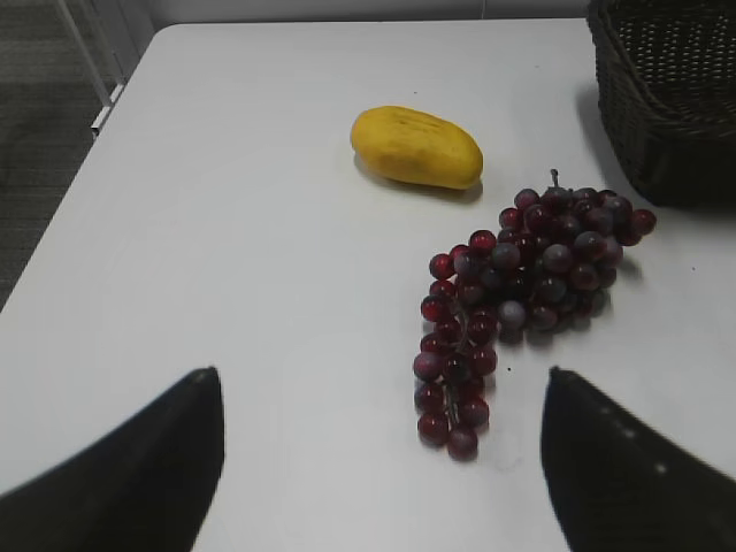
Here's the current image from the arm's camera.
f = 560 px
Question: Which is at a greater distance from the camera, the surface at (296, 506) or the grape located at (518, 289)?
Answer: The grape located at (518, 289).

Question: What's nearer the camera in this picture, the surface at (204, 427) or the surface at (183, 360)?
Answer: The surface at (204, 427).

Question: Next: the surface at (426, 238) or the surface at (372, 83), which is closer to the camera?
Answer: The surface at (426, 238).

